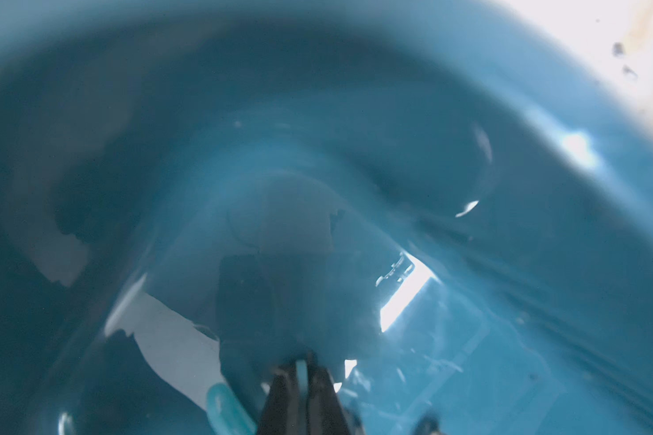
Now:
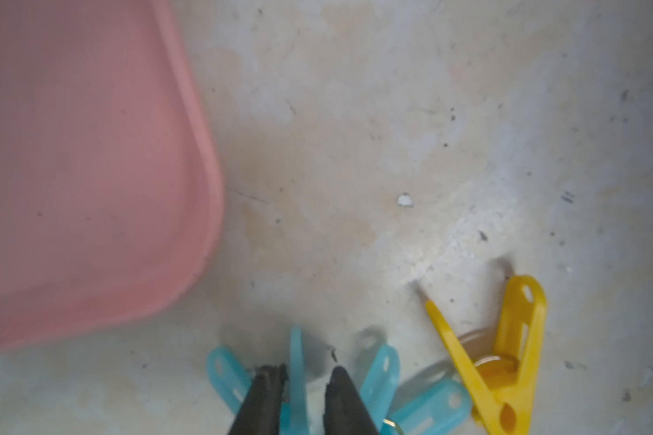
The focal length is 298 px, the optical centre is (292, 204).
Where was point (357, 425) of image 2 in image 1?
on the gripper
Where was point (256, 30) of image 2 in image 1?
out of view
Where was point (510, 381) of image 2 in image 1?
out of view
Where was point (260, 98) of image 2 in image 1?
out of view
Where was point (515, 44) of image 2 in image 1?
out of view
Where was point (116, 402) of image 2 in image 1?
out of view
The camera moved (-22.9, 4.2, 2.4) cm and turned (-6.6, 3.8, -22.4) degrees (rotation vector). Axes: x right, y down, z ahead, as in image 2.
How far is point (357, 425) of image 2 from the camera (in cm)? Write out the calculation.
Same point in image 1: it moves with the camera, so can't triangulate
Estimated depth: about 6.8 cm
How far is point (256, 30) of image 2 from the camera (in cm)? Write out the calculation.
Same point in image 1: out of view, so can't triangulate
Estimated depth: about 7.1 cm
